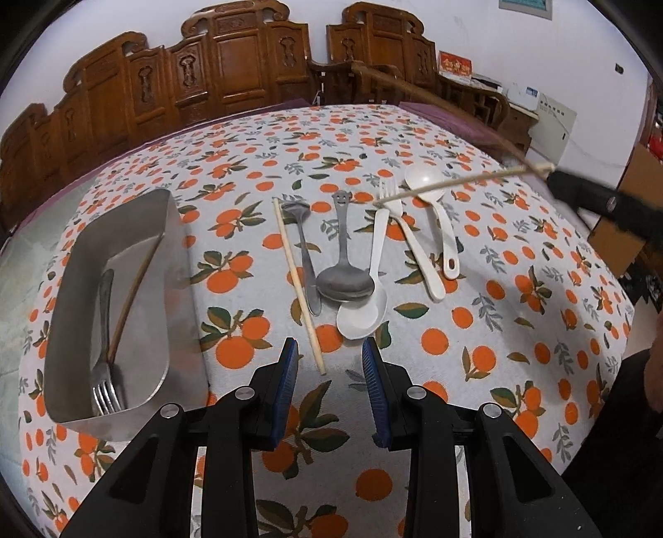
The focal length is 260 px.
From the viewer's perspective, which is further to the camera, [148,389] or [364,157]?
[364,157]

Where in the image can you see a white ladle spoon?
[427,181]

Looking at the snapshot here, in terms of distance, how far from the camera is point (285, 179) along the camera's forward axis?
0.971 ft

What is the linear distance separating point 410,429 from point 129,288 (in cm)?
24.9

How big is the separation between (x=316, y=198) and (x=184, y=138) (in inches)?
17.35

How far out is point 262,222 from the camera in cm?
24.2

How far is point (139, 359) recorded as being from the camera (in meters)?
0.146

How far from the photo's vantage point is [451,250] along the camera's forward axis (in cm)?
20.3

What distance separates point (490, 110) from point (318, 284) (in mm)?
1399

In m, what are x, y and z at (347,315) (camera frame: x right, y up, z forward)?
(0.011, -0.023, 0.171)

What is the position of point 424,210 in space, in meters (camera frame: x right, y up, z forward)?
(0.105, 0.079, 0.263)

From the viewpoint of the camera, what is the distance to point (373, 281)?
18.7 cm

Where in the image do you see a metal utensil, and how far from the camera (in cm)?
(306, 255), 21.4 cm

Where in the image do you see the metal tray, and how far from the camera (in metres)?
(173, 247), 0.168 metres

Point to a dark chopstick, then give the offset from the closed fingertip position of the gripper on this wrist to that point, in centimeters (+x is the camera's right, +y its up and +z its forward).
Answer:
(132, 299), offset (-17.8, 1.9, 4.7)

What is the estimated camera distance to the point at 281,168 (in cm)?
31.7

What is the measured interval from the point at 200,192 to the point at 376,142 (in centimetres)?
29.8

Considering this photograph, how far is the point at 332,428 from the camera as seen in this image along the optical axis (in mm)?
131

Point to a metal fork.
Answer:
(103, 331)

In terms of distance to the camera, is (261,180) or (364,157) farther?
(364,157)

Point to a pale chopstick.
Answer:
[456, 183]

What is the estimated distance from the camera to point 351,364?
0.515ft

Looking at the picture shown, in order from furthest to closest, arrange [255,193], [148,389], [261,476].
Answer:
[255,193] > [148,389] > [261,476]
